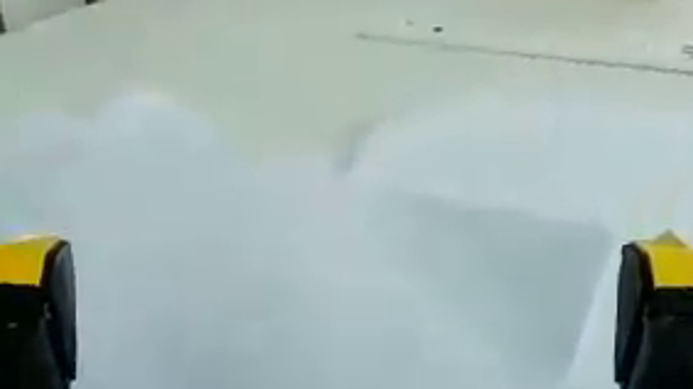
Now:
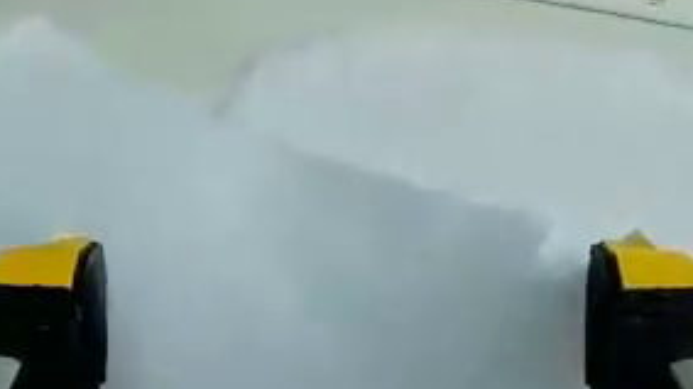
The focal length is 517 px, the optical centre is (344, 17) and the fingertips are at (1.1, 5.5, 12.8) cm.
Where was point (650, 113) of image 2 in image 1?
[690, 151]
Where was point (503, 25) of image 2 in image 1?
[563, 85]
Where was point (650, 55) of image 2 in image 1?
[688, 105]
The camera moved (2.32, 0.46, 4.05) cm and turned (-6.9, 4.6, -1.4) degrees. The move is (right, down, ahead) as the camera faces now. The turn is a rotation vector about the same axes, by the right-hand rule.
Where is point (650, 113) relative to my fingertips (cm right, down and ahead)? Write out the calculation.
Same point in image 1: (690, 151)
Lens distortion: too large to triangulate
Estimated depth: about 17.2 cm
Right of the camera: about 11.8 cm
Down from the camera: about 3.7 cm
Offset = (right, down, depth) - fingertips = (11.8, 3.7, 17.2) - (1.1, 5.5, 12.8) = (10.7, -1.8, 4.4) cm
If I closed now, would that point be between the fingertips? no
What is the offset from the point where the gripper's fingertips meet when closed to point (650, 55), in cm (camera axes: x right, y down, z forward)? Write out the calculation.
Same point in image 1: (688, 105)
Lens distortion: too large to triangulate
Estimated depth: about 21.6 cm
Right of the camera: about 14.7 cm
Down from the camera: about 1.8 cm
Offset = (right, down, depth) - fingertips = (14.7, 1.8, 21.6) - (1.1, 5.5, 12.8) = (13.6, -3.7, 8.8) cm
If I closed now, would that point be between the fingertips? no
